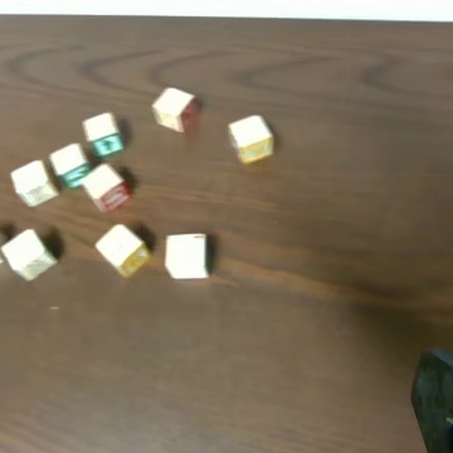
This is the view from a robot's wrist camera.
From this photo, how wide is the block seen at (x=125, y=251)?
Options: 0.021 m | 0.087 m | 0.043 m | 0.176 m
Answer: 0.043 m
